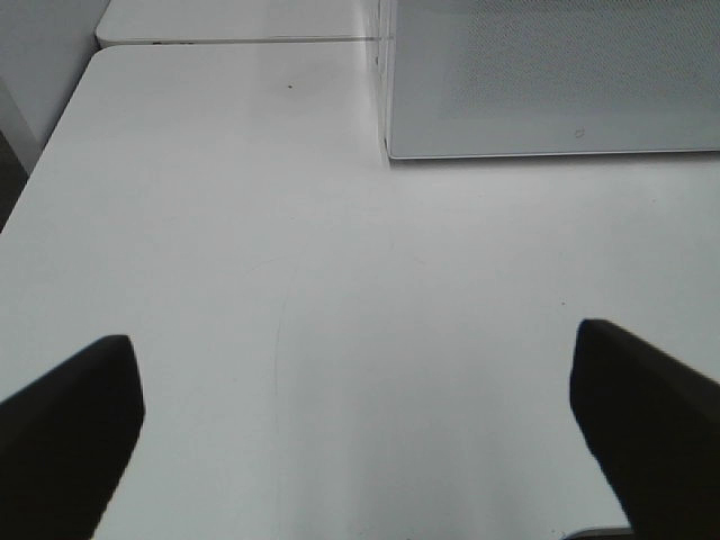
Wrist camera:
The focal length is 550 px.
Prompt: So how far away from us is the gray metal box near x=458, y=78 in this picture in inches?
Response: 18.0

